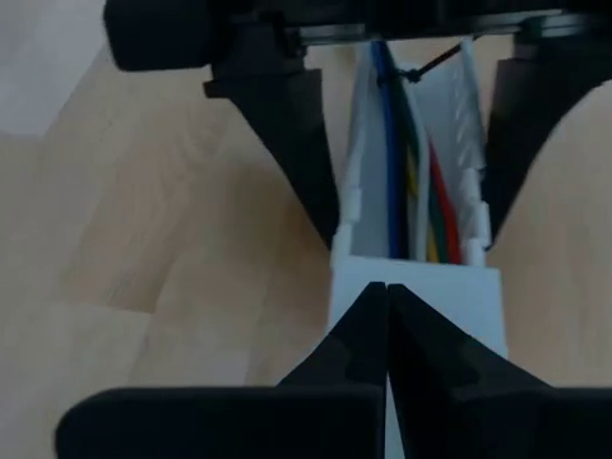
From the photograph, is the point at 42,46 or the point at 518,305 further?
the point at 42,46

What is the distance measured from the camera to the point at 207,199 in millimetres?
204

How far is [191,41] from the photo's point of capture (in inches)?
5.29

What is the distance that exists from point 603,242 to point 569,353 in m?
0.059

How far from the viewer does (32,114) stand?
0.235 meters

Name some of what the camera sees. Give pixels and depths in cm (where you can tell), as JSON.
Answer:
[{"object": "flat cover", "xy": [415, 300], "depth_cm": 8.9}, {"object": "thin black tie", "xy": [413, 74]}]

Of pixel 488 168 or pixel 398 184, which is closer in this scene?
pixel 488 168

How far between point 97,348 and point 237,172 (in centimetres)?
9.8

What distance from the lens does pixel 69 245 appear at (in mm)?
196

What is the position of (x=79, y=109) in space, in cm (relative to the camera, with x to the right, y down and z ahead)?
(-12.2, -6.5, 23.6)

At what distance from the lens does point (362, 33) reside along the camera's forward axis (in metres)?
0.135

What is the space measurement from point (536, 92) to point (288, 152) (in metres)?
0.086

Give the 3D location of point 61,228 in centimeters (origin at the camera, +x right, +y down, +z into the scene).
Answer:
(-11.1, 0.0, 20.0)

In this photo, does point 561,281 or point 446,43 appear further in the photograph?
point 446,43

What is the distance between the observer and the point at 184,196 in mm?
205

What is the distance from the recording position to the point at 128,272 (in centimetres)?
18.8

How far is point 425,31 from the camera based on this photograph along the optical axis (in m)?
0.131

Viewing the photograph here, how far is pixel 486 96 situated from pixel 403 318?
0.637ft
